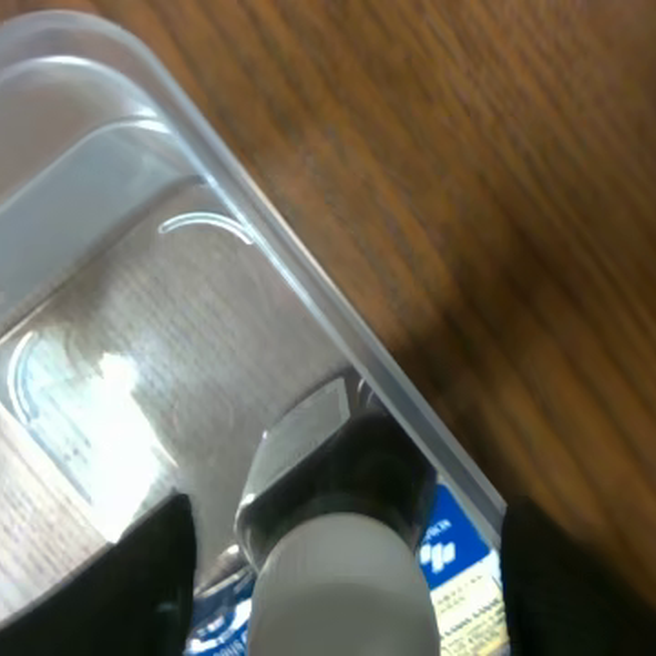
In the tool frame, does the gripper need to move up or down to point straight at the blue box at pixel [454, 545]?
down
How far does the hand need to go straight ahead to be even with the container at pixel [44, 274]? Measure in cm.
approx. 11.4 cm
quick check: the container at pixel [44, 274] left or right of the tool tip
left
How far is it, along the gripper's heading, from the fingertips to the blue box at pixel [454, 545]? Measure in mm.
approx. 60 mm
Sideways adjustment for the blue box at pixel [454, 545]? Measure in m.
0.031 m right
